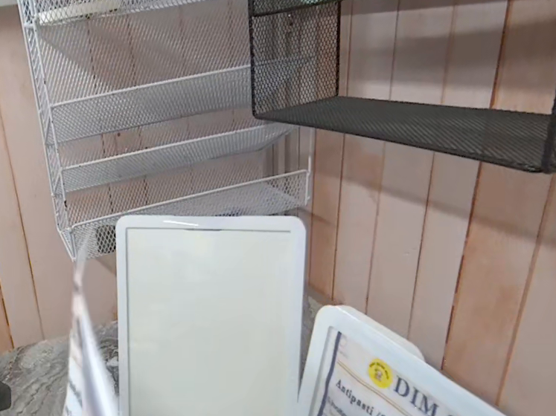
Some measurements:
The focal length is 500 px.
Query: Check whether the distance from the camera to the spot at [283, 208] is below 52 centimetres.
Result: nope
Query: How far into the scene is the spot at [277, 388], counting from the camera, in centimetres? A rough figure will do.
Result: 44 centimetres
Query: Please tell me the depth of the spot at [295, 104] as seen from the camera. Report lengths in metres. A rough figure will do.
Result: 0.64 metres
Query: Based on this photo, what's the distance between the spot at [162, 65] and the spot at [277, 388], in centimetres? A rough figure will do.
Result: 39 centimetres
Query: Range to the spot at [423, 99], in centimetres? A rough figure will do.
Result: 61 centimetres
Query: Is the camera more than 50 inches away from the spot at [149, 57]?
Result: nope
